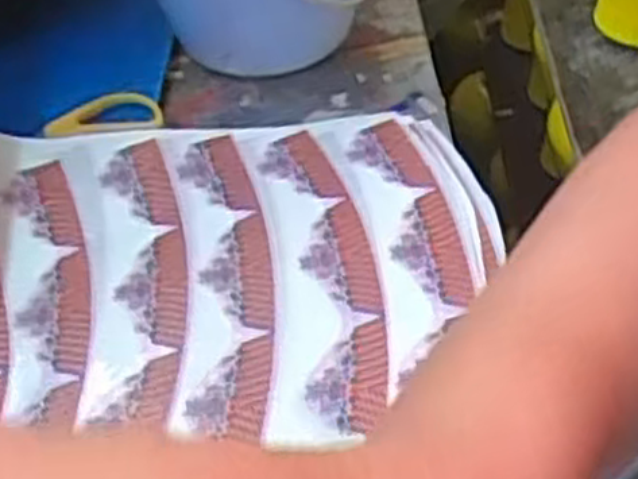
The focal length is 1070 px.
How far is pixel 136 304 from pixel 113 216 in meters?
0.069

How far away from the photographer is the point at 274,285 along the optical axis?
503mm

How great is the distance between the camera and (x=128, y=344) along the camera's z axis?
0.483m

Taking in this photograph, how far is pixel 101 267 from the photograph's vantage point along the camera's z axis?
0.529 m

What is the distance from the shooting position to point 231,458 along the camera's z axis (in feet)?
0.638

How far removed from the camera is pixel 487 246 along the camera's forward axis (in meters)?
0.516

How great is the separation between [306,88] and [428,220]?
14.3cm

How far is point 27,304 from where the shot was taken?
0.508 metres

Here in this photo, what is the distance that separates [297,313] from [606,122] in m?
0.307

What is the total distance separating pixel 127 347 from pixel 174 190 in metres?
0.113

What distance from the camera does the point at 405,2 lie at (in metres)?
0.689

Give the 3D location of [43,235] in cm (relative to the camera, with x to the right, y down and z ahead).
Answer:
(-13.9, -0.2, 54.5)

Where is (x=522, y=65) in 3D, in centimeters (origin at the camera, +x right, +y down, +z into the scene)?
(24.1, -20.5, 125.7)

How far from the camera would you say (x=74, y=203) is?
1.834ft

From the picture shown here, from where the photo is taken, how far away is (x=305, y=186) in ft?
1.836

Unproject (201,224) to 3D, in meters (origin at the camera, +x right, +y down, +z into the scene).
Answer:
(-0.059, -0.007, 0.544)
